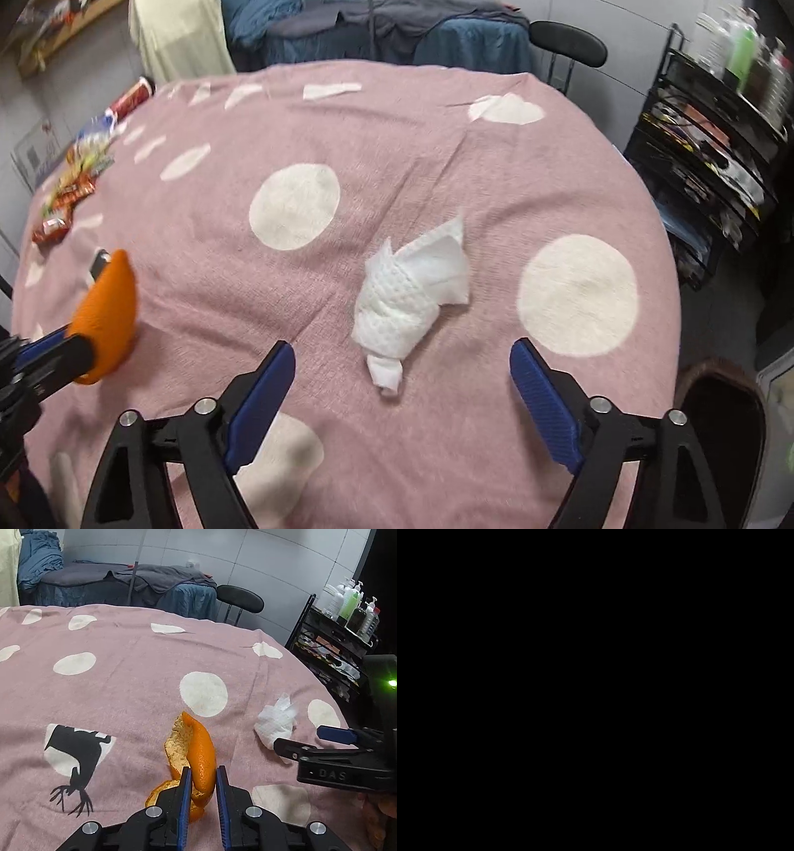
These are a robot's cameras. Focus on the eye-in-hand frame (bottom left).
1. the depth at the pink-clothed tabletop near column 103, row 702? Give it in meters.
Roughly 0.218 meters.
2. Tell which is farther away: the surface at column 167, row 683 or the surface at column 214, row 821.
The surface at column 167, row 683 is further away.
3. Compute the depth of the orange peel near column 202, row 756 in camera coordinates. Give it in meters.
It's about 0.127 meters away.
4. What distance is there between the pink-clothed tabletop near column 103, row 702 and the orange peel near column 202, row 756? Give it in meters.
0.147 meters
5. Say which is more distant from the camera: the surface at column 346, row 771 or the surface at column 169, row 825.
The surface at column 346, row 771.
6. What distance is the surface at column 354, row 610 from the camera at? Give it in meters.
The surface at column 354, row 610 sits about 0.719 meters away.
